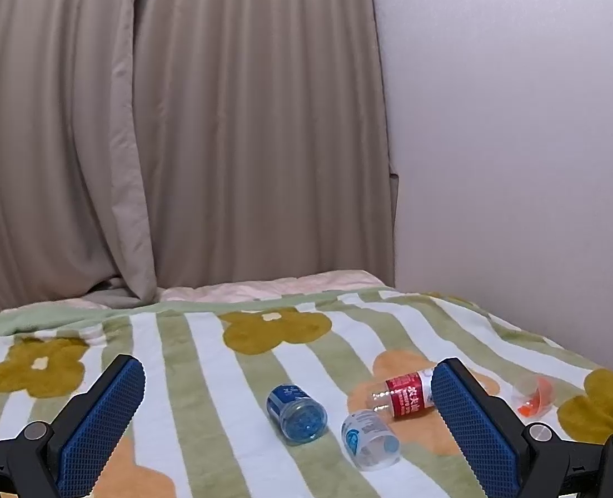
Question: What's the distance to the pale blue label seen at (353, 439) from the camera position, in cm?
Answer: 38.7

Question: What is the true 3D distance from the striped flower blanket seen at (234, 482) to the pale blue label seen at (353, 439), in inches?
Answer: 6.3

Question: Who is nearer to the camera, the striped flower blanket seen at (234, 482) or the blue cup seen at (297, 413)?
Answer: striped flower blanket

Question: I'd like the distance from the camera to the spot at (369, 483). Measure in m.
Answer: 0.348

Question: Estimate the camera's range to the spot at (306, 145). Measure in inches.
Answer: 48.9

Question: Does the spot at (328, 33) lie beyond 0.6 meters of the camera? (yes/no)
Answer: yes

